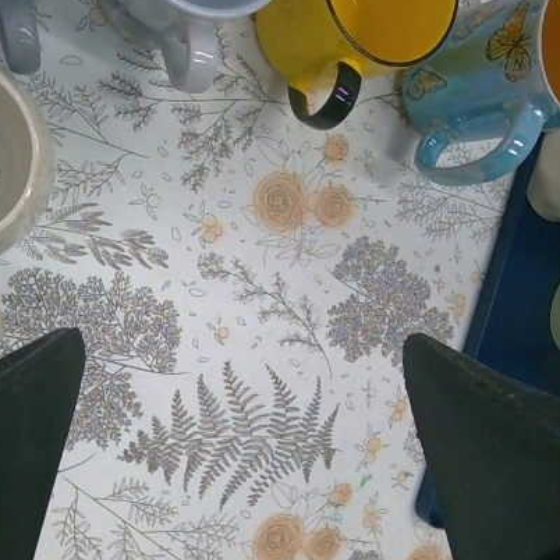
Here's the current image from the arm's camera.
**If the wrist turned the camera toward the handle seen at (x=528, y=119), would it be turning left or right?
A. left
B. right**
B.

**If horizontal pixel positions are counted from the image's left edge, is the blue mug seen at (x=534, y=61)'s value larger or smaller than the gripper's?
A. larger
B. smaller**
A.

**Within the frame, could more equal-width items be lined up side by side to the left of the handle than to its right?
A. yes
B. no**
A.

